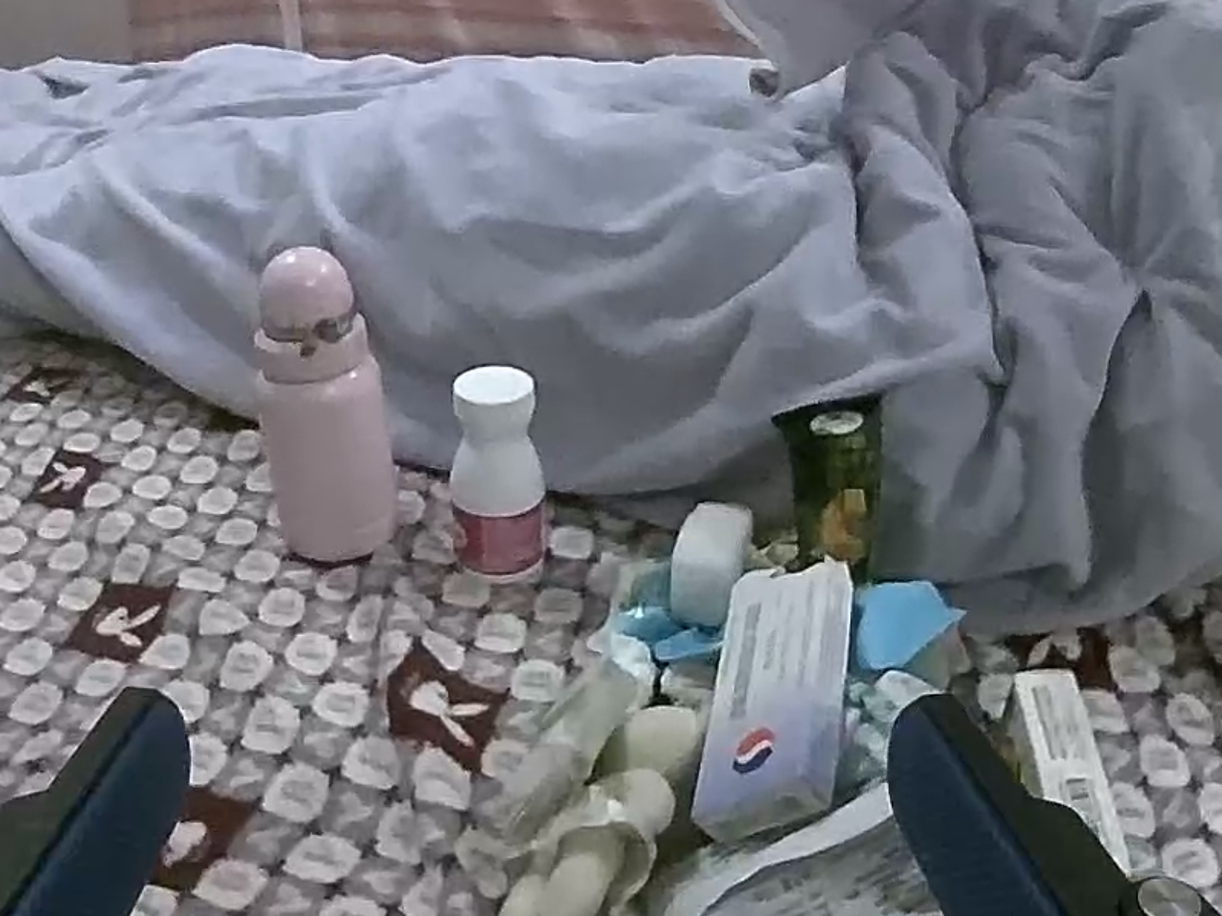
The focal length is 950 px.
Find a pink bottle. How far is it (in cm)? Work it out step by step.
Pixel: (323, 422)
Opposite edges: (258, 414), (383, 396)
Apparent size = sqrt((383 - 258)**2 + (414 - 396)**2) = 126 px
Real size ~ 6.6 cm
Depth = focal length * real size / apparent size = 950 * 6.6 / 126 = 49.8 cm
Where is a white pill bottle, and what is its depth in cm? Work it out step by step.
Pixel: (499, 477)
Opposite edges: (487, 365), (504, 580)
Apparent size = sqrt((504 - 487)**2 + (580 - 365)**2) = 216 px
Real size ~ 11.3 cm
Depth = focal length * real size / apparent size = 950 * 11.3 / 216 = 49.7 cm
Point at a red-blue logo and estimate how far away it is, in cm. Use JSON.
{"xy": [753, 753], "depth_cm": 29.7}
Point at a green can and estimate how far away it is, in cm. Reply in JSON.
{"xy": [832, 490], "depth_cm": 40.9}
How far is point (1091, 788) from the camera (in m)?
0.283
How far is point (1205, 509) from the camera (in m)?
0.355
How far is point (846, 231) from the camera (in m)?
0.450
